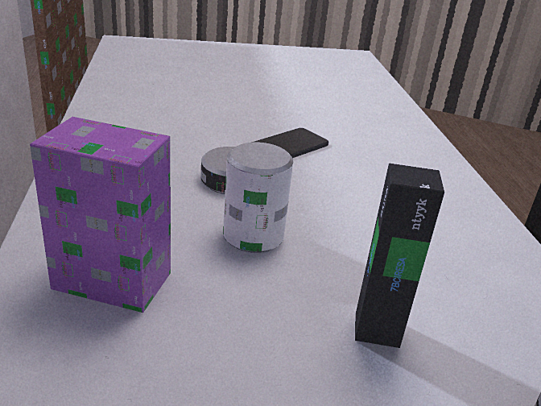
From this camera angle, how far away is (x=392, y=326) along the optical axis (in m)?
0.534

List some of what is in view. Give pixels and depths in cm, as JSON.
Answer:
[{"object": "box", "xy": [398, 253], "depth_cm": 49.1}, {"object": "can", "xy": [257, 196], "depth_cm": 61.4}]

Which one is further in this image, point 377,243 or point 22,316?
point 22,316

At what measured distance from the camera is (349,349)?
1.771ft

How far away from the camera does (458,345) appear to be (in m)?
0.557

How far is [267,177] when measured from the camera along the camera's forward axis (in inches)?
23.75

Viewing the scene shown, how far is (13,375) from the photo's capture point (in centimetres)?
47.9

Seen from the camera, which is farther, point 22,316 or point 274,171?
point 274,171

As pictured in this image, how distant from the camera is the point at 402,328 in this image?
1.749ft

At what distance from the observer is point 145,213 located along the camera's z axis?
509 mm

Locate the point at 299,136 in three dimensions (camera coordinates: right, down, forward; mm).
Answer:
(47, -109, 929)

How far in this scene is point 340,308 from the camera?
0.589 meters

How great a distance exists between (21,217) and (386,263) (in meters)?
0.438

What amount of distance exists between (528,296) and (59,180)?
20.07 inches

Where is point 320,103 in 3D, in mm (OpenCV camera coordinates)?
(95, -191, 1089)

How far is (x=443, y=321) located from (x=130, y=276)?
0.320 meters

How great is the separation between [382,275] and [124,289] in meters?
0.246
